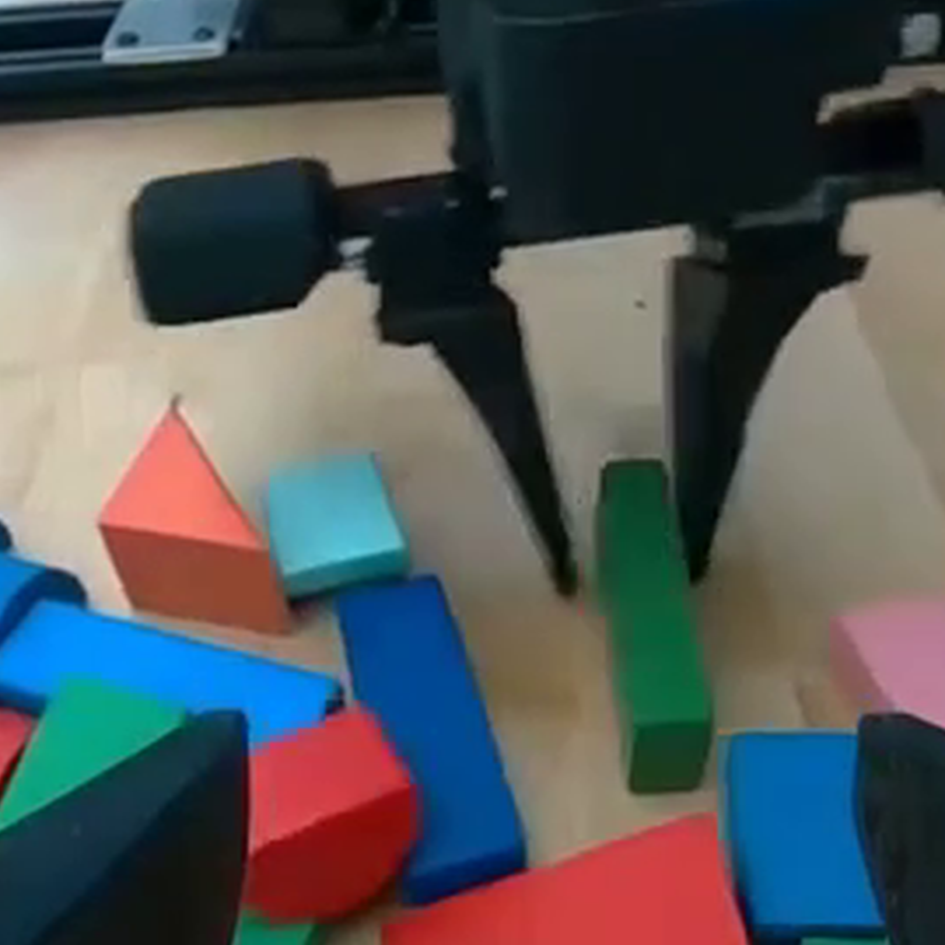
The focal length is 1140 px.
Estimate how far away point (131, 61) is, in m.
0.443
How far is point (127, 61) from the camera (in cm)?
44.3
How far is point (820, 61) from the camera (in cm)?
16.0
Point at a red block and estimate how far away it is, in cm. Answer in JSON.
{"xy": [596, 943], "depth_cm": 18.8}
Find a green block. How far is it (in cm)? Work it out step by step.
Position in the image: (659, 677)
Endpoints: (612, 632), (695, 619)
Apparent span = sqrt((695 - 612)**2 + (632 - 619)**2) = 84 px
Physical span ~ 1.8 cm
Depth = focal length * physical span / apparent span = 1140 * 1.8 / 84 = 24.4 cm
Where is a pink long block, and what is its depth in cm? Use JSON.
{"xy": [915, 666], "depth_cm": 22.8}
